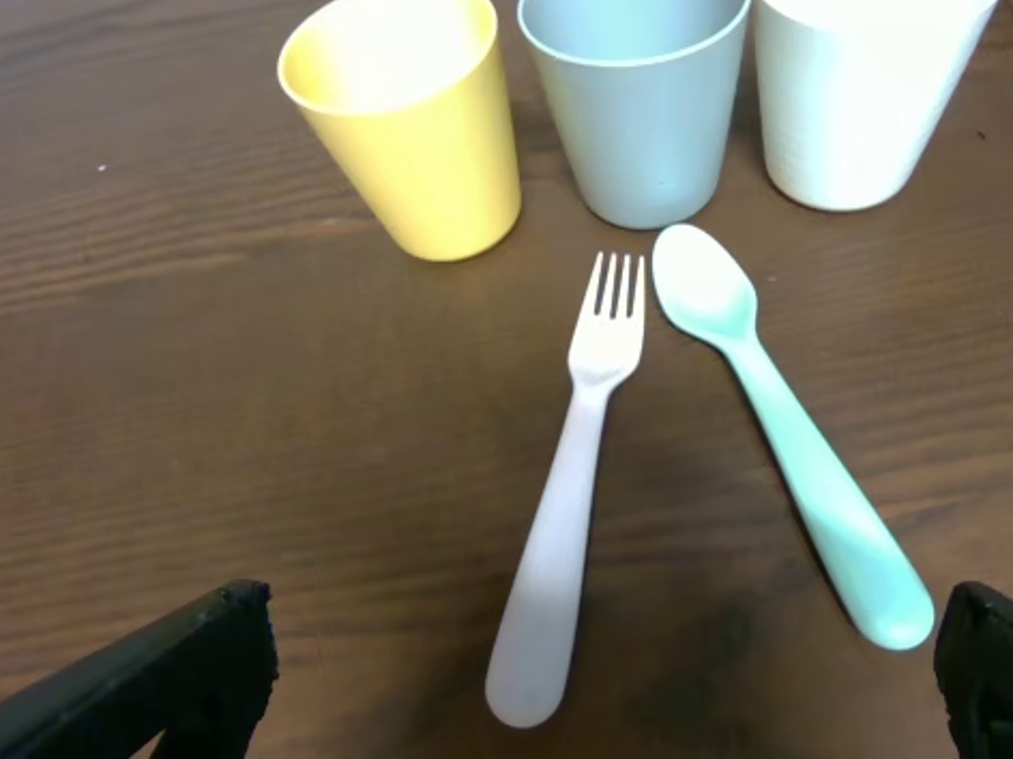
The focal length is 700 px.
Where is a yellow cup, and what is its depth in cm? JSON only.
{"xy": [391, 69], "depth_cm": 26.7}
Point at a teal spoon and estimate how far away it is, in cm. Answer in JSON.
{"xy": [707, 294], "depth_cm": 25.3}
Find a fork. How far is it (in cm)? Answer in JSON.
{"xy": [531, 659], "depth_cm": 19.5}
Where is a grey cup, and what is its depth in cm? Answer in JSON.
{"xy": [629, 41], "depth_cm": 27.3}
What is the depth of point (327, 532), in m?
0.229
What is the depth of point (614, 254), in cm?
27.8
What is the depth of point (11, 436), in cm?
26.9
